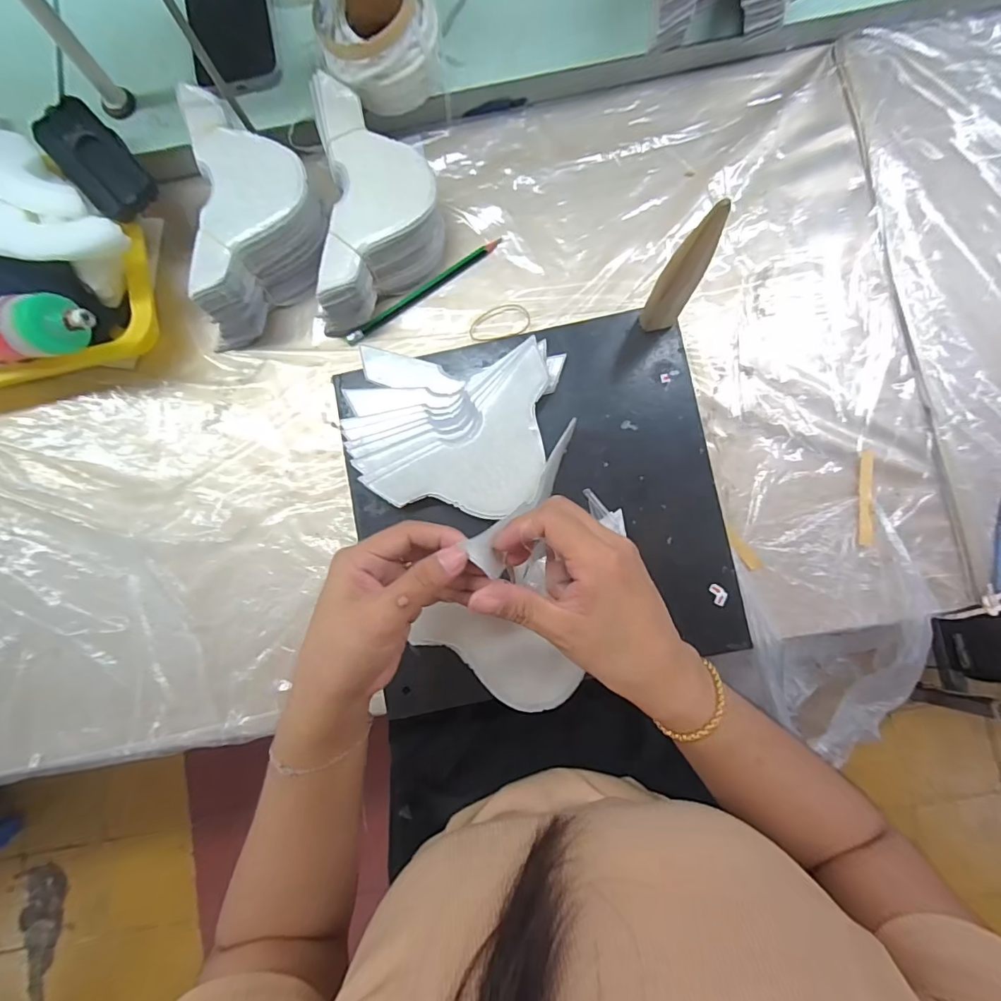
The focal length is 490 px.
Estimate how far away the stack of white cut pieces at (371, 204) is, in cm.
43.0
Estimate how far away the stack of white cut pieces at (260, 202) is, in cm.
42.6
